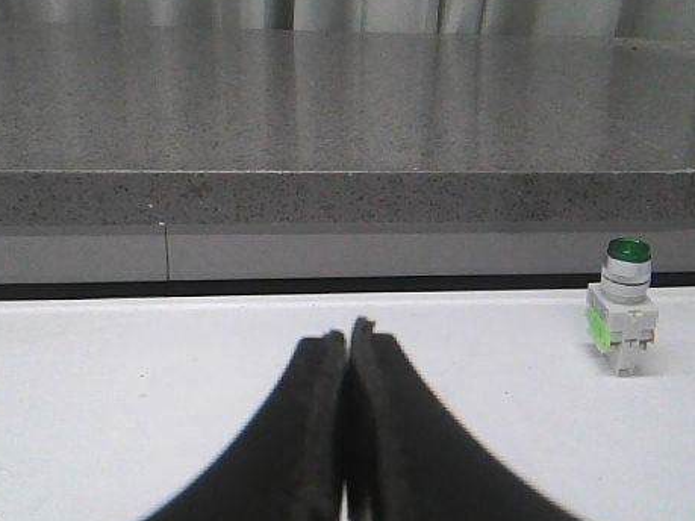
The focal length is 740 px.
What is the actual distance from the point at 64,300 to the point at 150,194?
0.102 metres

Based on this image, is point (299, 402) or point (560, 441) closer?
point (299, 402)

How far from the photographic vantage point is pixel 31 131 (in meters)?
0.562

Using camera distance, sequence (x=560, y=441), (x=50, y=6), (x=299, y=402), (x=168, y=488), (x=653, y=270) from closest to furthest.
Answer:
(x=299, y=402), (x=168, y=488), (x=560, y=441), (x=653, y=270), (x=50, y=6)

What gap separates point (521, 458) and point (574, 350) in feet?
0.382

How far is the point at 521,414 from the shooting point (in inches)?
16.76

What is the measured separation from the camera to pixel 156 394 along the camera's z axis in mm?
432

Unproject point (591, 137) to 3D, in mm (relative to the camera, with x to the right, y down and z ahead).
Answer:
(198, -100, 600)

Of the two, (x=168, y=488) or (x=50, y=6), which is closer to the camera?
(x=168, y=488)

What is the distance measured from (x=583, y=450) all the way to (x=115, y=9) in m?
0.977

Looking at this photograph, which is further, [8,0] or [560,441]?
[8,0]

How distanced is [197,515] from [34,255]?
0.496 m

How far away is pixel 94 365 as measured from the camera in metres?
0.454

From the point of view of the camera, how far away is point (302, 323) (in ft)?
1.661

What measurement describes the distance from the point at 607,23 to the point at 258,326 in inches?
35.63

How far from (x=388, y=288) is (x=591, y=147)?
7.53 inches

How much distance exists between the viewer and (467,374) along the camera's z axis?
0.459 m

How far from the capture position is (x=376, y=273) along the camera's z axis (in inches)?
21.87

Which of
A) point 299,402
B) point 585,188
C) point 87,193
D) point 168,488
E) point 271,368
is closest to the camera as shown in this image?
point 299,402

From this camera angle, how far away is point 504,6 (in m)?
1.112

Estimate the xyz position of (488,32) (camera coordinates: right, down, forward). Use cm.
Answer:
(21.5, -34.7, 111.4)

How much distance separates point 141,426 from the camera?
40.6cm

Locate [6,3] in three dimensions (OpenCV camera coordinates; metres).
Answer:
(-0.503, -0.379, 1.082)
